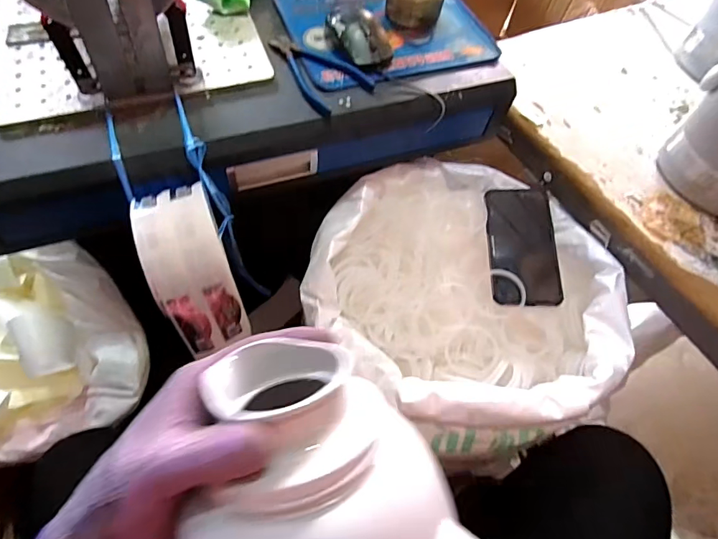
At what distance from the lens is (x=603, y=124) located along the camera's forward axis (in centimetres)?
64.2

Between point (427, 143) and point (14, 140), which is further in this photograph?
point (427, 143)

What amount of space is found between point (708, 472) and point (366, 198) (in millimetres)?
703

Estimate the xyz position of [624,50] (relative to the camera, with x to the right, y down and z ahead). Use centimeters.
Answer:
(44.4, -36.8, 74.4)

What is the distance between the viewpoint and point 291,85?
505mm

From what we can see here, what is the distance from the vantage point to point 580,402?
48.6 centimetres

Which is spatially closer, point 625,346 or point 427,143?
point 625,346

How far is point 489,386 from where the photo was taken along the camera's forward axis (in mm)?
505

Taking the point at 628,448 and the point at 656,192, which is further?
the point at 656,192

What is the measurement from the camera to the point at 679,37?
2.456 feet

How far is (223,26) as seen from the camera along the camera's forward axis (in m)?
0.537

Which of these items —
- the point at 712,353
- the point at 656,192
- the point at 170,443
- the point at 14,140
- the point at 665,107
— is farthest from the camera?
the point at 665,107

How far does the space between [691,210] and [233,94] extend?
0.576 m

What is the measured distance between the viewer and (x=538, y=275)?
570 millimetres

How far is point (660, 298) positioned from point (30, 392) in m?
0.815

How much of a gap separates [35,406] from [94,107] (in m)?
0.428

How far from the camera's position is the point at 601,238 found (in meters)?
0.578

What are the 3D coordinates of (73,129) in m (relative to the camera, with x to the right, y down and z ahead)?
(-0.301, -0.147, 0.444)

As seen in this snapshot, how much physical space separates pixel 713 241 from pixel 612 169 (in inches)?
5.50

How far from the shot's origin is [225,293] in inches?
18.06

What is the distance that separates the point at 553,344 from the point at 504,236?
148mm

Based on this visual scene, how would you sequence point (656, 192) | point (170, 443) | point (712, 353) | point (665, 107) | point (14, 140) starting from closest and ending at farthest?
point (170, 443)
point (14, 140)
point (712, 353)
point (656, 192)
point (665, 107)

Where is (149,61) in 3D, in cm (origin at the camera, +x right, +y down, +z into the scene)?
(-21.6, -21.4, 43.4)
